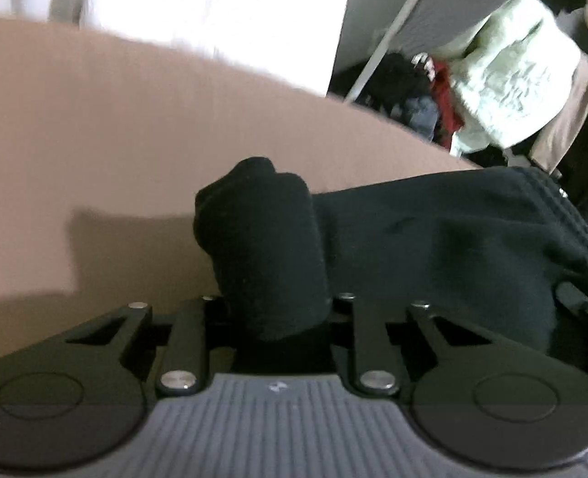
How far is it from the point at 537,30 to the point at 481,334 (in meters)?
0.850

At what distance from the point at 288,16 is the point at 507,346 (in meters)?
0.539

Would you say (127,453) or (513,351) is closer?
(127,453)

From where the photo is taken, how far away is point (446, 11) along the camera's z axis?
0.487m

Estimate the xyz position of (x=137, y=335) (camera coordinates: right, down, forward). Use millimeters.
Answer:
(-40, 26, 80)

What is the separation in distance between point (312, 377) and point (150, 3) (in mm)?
508

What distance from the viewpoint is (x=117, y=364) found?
0.064m

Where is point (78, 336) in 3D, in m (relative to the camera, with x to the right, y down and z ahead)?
(-0.056, 0.027, 0.074)

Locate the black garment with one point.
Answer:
(430, 240)

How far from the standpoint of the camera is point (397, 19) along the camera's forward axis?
22.16 inches

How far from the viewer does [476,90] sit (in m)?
0.703

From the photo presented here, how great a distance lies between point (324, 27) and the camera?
486mm

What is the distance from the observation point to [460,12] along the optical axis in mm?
470

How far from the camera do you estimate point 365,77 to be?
2.247ft

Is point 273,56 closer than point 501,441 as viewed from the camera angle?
No

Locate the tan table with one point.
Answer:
(65, 124)

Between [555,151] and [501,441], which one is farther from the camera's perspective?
[555,151]

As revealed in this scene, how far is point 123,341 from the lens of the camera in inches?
2.90

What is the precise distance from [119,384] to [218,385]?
0.068ft
